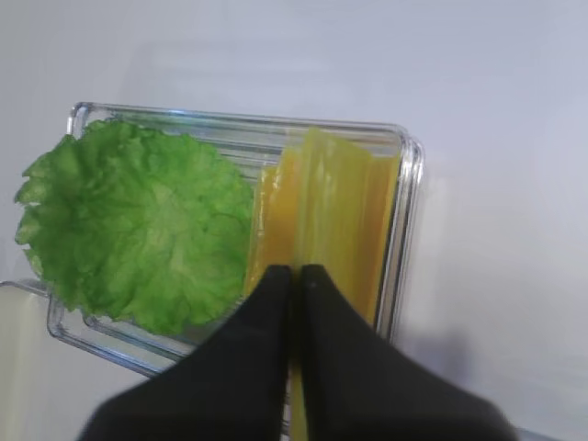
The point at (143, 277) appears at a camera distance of 274 millimetres.
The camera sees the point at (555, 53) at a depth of 215 millimetres.
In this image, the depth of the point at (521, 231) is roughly 218 millimetres.
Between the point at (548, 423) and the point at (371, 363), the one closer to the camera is the point at (371, 363).
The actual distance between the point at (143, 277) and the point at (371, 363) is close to 230 millimetres.
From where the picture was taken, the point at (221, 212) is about 259 millimetres away.
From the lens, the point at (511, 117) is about 222 millimetres away.
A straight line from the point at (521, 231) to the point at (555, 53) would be 86 millimetres long.
